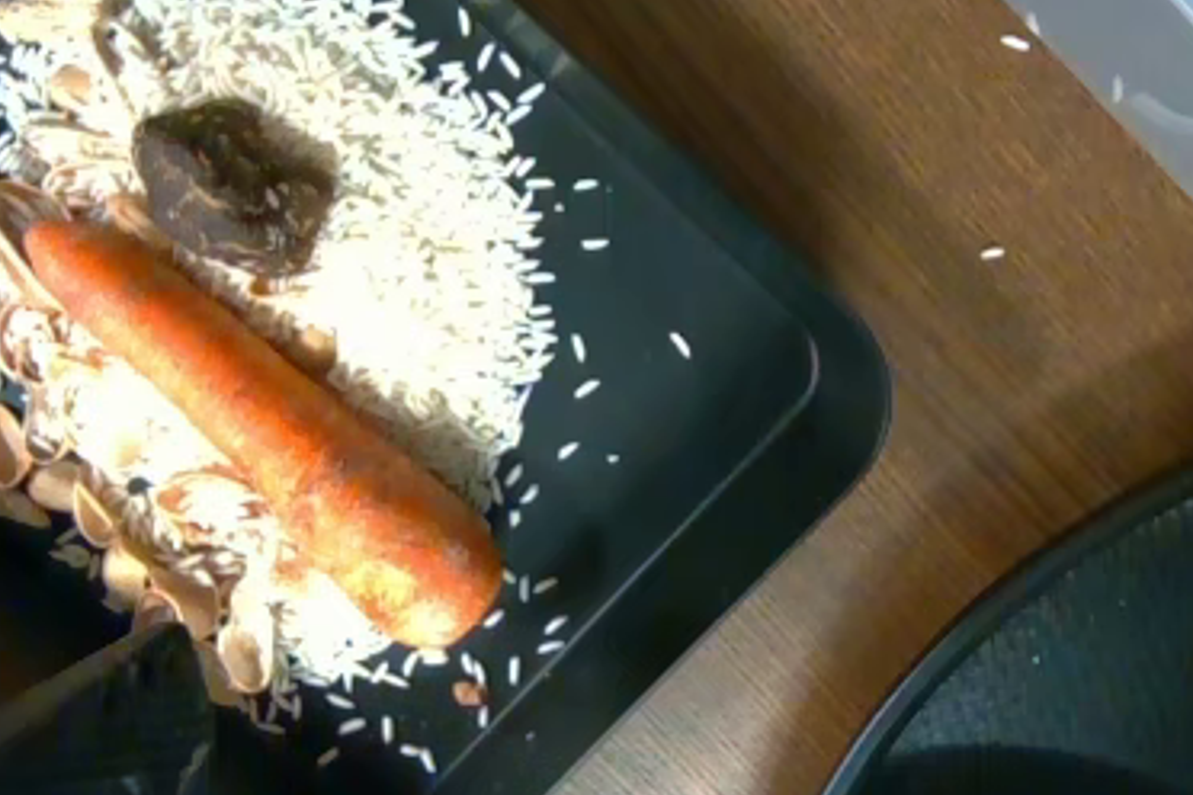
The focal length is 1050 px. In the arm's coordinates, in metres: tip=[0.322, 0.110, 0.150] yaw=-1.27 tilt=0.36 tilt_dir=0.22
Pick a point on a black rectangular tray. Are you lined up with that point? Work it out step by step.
Black rectangular tray: pixel (729, 434)
Going straight down, the gripper lands at: (699, 387)
Offset right in the picture ≈ 0.007 m
Offset up in the picture ≈ -0.012 m
Picture right, in the arm's axes = (cos(yaw), sin(yaw)) = (cos(-1.27), sin(-1.27)) = (0.296, -0.955)
Picture up, in the arm's axes = (-sin(yaw), cos(yaw)) = (0.955, 0.296)
Move = offset right × picture right + offset up × picture up = 0.007 × (0.296, -0.955) + (-0.012) × (0.955, 0.296) = (-0.009, -0.010) m
Goal = tip + move = (0.322, 0.110) + (-0.009, -0.010) = (0.313, 0.100) m
Distance to move = √((-0.009)² + (-0.010)²) = 0.013 m
Lined up (within 0.02 m)? 0.013 < 0.02, so yes
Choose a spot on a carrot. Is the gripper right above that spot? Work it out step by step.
Carrot: pixel (386, 530)
Going straight down, the gripper lands at: (699, 387)
Offset right in the picture ≈ -0.067 m
Offset up in the picture ≈ -0.026 m
Picture right, in the arm's axes = (cos(yaw), sin(yaw)) = (cos(-1.27), sin(-1.27)) = (0.296, -0.955)
Picture up, in the arm's axes = (-sin(yaw), cos(yaw)) = (0.955, 0.296)
Move = offset right × picture right + offset up × picture up = -0.067 × (0.296, -0.955) + (-0.026) × (0.955, 0.296) = (-0.045, 0.056) m
Goal = tip + move = (0.322, 0.110) + (-0.045, 0.056) = (0.277, 0.166) m
Distance to move = √((-0.045)² + 0.056²) = 0.072 m
Lined up (within 0.02 m)? 0.072 ≥ 0.02, so no
